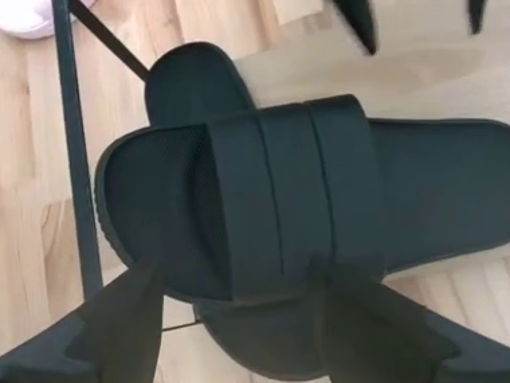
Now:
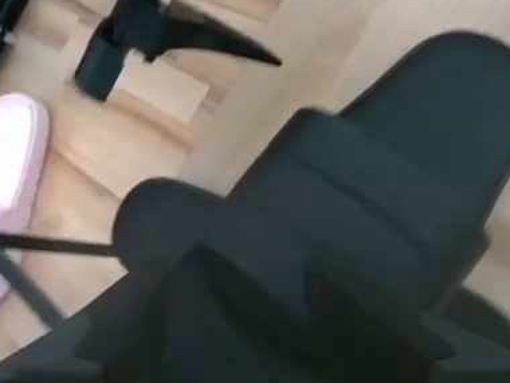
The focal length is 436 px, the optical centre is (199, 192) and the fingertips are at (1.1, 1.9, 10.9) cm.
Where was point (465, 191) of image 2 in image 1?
[406, 241]
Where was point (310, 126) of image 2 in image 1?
[344, 112]
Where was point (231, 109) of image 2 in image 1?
[322, 43]
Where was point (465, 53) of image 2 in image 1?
out of view
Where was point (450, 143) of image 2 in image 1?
[431, 204]
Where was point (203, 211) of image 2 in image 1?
[230, 105]
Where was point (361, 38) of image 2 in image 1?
[465, 76]
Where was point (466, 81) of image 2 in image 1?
[488, 174]
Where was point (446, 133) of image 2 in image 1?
[436, 196]
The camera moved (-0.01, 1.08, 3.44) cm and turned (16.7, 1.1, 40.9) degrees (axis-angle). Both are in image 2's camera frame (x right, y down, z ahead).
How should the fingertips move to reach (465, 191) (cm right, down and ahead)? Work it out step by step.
Match in image 1: (406, 241)
Lens distortion: small
Corrected for the turn = (406, 241) rotated by (-16.7, -1.1, -40.9) degrees = (426, 212)
Shift in x = 426 - 465 = -39 px
Pixels from centre = 426 - 199 = 227 px
Depth = (focal length · move right - pixels from centre · move ahead) / shift = (436 · (-0.01) - 227 · 3.44) / (-39) = (-4.36 - 780.88) / (-39) = -785.24 / (-39) = 20.1 cm
Right of the camera = (x - centre x) · depth / focal length = (465 - 199) · 20.1 / 436 = 12.3 cm
Down from the camera = (y - centre y) · depth / focal length = (191 - 192) · 20.1 / 436 = 0.0 cm
Offset = (right, down, depth) - fingertips = (12.3, 0.0, 20.1) - (1.1, 1.9, 10.9) = (11.2, -1.9, 9.2) cm
Is that point where the fingertips would close? no
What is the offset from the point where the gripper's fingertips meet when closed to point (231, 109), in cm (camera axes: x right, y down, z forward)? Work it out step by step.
Match in image 1: (322, 43)
Lens distortion: small
Corrected for the turn = (322, 43) rotated by (-16.7, -1.1, -40.9) degrees = (229, 129)
Shift in y = 129 - 109 = 20 px
Pixels from centre = 129 - 192 = -63 px
Depth = (focal length · move down - pixels from centre · move ahead) / shift = (436 · 1.08 - (-63) · 3.44) / 20 = (470.88 - (-216.72)) / 20 = 687.6 / 20 = 34.4 cm
Right of the camera = (x - centre x) · depth / focal length = (231 - 199) · 34.4 / 436 = 2.5 cm
Down from the camera = (y - centre y) · depth / focal length = (109 - 192) · 34.4 / 436 = -6.5 cm
Offset = (right, down, depth) - fingertips = (2.5, -6.5, 34.4) - (1.1, 1.9, 10.9) = (1.4, -8.4, 23.5) cm
Is that point where the fingertips would close? no
